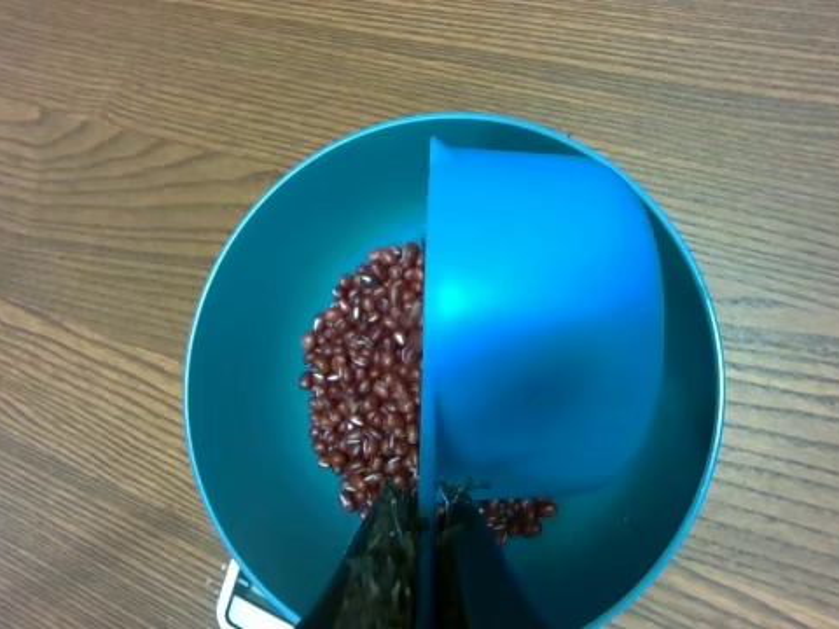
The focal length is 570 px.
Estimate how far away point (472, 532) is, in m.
0.074
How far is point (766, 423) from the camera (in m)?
0.240
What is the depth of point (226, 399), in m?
0.201
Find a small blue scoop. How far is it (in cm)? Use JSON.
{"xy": [542, 271], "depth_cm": 10.1}
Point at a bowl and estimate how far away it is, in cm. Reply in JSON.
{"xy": [341, 208], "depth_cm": 21.1}
